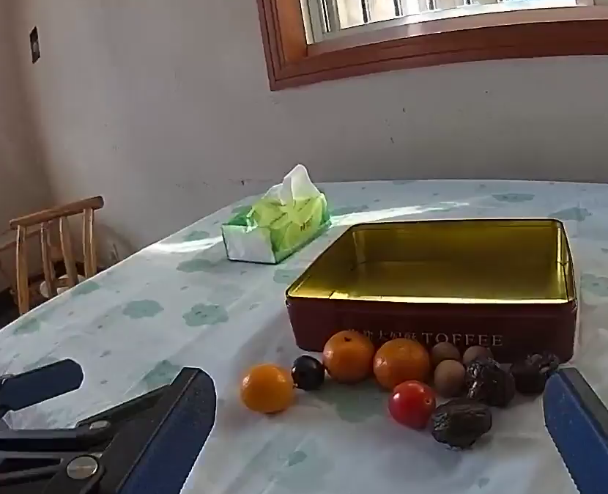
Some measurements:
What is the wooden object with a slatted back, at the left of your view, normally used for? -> It is a chair, normally used for sitting on.
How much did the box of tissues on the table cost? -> I can't tell from the photo.
What's the distance between the spot at <550, 105> and the spot at <39, 350> in m? -> 0.908 metres
What's the additional depth of the spot at <75, 266> compared with the spot at <406, 96> in m? -> 0.411 metres
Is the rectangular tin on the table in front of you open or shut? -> Open, with no lid on.
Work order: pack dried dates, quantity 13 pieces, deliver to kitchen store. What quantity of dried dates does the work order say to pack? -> The work order says to pack 13 pieces.
